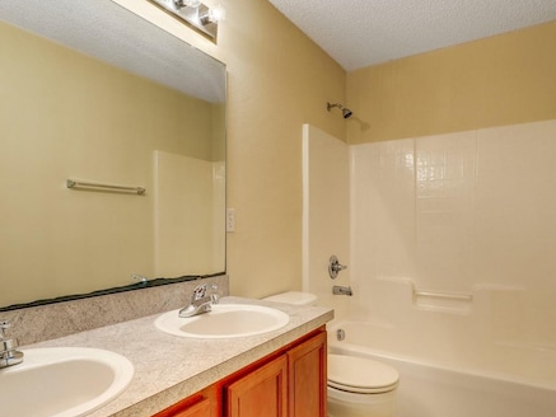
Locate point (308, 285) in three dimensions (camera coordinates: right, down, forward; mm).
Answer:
(190, 505, 2400)

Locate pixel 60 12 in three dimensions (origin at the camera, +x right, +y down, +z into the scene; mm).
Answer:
(-692, -621, 1147)

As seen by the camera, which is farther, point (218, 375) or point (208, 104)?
point (208, 104)

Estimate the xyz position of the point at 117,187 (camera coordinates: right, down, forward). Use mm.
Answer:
(-582, -74, 1292)

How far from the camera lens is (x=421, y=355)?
8.82ft

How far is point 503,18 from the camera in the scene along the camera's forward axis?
8.17ft

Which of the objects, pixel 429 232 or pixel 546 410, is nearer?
pixel 546 410

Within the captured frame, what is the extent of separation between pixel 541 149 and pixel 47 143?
2.83 meters

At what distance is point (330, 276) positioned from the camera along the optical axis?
271 cm

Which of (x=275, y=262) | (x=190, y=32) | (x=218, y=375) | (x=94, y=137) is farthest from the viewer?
(x=275, y=262)

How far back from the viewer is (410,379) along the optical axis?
7.03 feet

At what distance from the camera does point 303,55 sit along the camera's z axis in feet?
8.31

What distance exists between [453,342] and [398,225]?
914mm

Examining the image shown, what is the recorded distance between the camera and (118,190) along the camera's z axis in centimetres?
130

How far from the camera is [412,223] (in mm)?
2900

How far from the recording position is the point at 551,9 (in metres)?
2.41

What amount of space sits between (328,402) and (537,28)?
105 inches

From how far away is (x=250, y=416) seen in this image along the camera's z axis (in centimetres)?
102

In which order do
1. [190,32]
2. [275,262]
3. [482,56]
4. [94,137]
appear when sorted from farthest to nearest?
1. [482,56]
2. [275,262]
3. [190,32]
4. [94,137]

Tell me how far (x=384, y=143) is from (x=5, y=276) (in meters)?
2.71

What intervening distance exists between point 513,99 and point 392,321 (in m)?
1.76

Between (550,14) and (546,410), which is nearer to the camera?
(546,410)

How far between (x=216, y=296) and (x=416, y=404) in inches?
55.1
